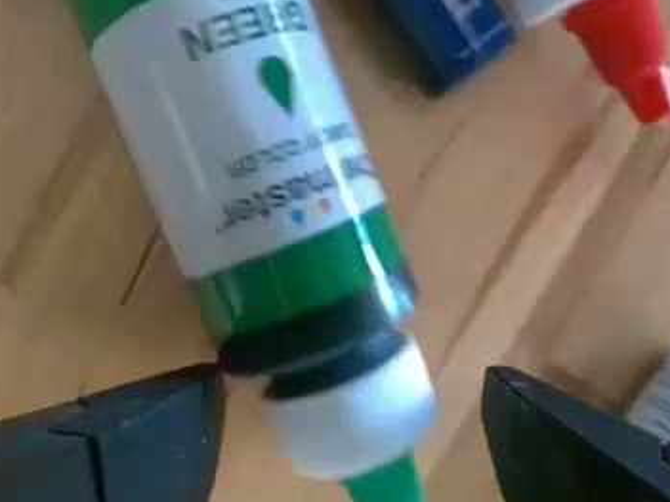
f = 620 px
Input: Which lies at the greater depth: the spot at (567, 65) or the spot at (314, 104)?
A. the spot at (314, 104)
B. the spot at (567, 65)
Output: B
Input: When you look at this photo, can you tell me which of the two, the spot at (443, 176) or the spot at (275, 77), is positioned farther away from the camera that took it?
A. the spot at (443, 176)
B. the spot at (275, 77)
Output: A
Input: What is the distance between the camera and the spot at (335, 81)?
A. 6 inches
B. 4 inches
C. 2 inches
Output: B
Input: I'd like the distance from the camera to the spot at (357, 468).
A. 4 inches
B. 13 inches
C. 23 inches
D. 7 inches
Output: A
Input: Could you work out the distance between the spot at (443, 176) and the spot at (314, 104)?
A. 2 inches
B. 1 inch
Output: A
Input: So how far away from us is the spot at (207, 56) in this picture? Roughly is fine.
Output: 3 inches
